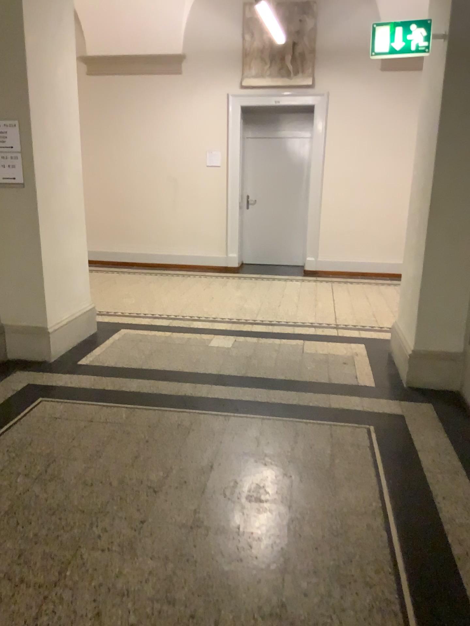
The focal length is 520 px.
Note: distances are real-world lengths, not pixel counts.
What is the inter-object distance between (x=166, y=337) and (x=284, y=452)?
2.11 meters

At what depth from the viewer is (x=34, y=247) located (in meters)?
3.81

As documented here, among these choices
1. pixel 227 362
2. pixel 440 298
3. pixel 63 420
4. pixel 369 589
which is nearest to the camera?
pixel 369 589

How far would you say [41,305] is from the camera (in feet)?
12.8

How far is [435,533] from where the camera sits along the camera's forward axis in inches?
84.1

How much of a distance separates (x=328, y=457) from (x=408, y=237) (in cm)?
171

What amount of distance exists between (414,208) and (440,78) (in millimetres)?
810

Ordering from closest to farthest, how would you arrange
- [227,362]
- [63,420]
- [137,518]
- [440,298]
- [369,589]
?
1. [369,589]
2. [137,518]
3. [63,420]
4. [440,298]
5. [227,362]

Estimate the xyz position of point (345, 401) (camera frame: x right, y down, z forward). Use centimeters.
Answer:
(72, 62, 337)

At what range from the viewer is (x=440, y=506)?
90.6 inches

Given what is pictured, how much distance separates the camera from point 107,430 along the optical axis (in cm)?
293

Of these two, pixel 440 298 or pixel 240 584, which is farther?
pixel 440 298

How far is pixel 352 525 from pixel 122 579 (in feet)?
3.11

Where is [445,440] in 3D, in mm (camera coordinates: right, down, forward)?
(1171, 743, 2875)

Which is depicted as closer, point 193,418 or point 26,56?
point 193,418

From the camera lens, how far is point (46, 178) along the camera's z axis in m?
3.85

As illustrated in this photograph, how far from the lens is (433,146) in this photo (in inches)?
128

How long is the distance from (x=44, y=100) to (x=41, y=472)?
2620mm

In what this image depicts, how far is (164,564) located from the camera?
1939mm

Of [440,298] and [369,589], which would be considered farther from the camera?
[440,298]

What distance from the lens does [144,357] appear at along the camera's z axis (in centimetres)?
412

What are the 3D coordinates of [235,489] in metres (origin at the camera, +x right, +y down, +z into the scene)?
(0.00, 0.85, 2.41)

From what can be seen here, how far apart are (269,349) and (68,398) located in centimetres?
170
